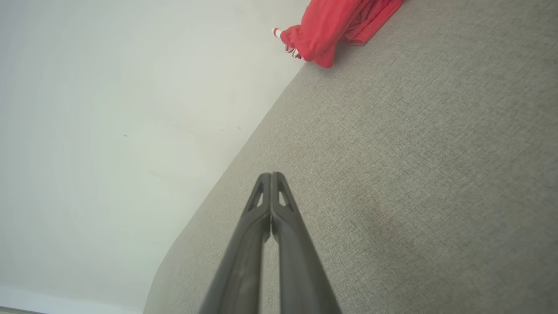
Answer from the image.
Prompt: What's the range from the camera to the garment seen at (335, 26), in centimetres? No need to be exact. Return JSON.
Response: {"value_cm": 24}

Prompt: Camera-wise, the point at (379, 295) or the point at (369, 30), which is closer? Return JSON.
Response: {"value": "point at (379, 295)"}

Prompt: The point at (462, 181) and the point at (493, 15): which is further from the camera? Return JSON.
Response: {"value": "point at (493, 15)"}

Prompt: How far from the camera would you say the point at (423, 12) is, in centimetres? No need to be exact. Return JSON.
Response: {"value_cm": 21}

Prompt: Report the depth value at the point at (505, 80). (in centimetres) No need to be exact. Return JSON.
Response: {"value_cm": 13}

